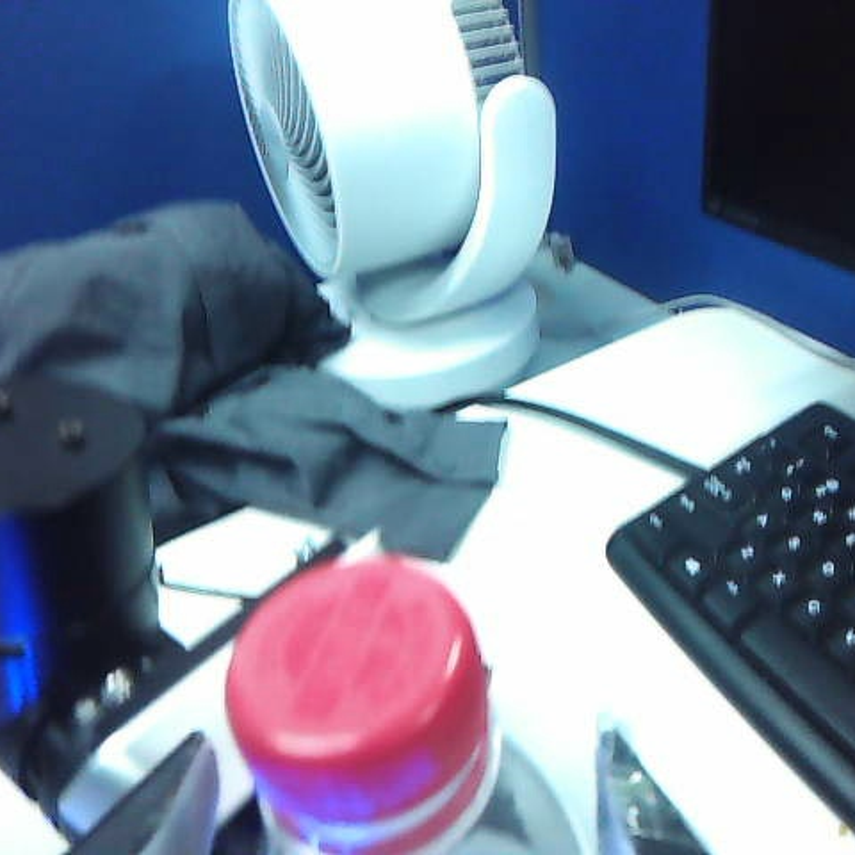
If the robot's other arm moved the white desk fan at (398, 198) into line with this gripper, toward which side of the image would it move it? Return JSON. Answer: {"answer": "right"}
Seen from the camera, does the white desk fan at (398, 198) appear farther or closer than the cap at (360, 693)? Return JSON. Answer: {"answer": "farther"}
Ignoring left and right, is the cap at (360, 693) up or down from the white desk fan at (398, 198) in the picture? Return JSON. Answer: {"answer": "down"}
